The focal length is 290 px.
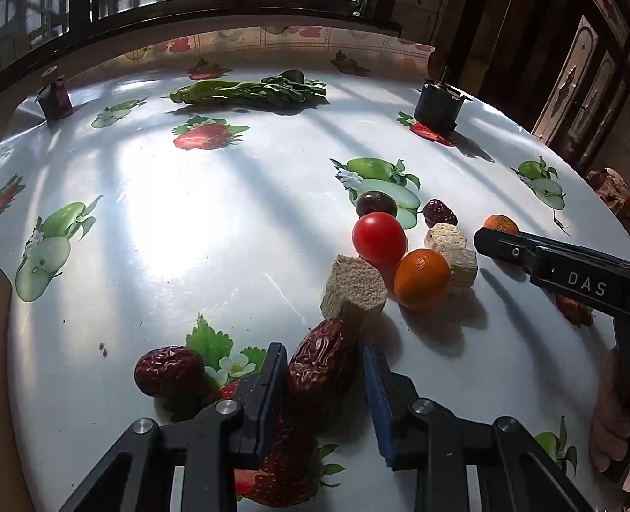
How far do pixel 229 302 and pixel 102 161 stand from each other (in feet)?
0.686

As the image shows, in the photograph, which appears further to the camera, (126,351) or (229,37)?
(229,37)

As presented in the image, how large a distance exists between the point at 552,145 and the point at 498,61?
1990mm

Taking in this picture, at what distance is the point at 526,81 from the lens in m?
0.947

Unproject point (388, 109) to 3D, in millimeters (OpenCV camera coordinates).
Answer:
(96, -199, 345)

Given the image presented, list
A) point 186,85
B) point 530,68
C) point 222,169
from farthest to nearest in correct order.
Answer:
point 530,68
point 186,85
point 222,169

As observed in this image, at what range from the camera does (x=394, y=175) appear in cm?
23.4

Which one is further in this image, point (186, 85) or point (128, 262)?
point (186, 85)

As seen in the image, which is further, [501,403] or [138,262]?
[138,262]

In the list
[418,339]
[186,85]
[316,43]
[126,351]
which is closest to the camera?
[126,351]

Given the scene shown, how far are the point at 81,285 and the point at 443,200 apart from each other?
27.0 centimetres

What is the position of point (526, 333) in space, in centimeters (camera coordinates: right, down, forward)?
(13.8, 4.9, 14.6)

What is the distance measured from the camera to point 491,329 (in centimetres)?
14.6

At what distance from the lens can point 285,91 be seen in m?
0.284

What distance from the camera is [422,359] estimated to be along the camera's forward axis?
0.130 meters

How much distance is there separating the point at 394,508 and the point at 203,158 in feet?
0.858

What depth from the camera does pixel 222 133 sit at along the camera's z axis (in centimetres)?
24.8

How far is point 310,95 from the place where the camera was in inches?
12.27

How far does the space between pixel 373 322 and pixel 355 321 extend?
0.067ft

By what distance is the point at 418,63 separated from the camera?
0.500 metres

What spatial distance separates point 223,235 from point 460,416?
16.3 centimetres

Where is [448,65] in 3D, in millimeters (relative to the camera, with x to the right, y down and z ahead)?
(618, -922, 1044)

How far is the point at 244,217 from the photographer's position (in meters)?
0.176
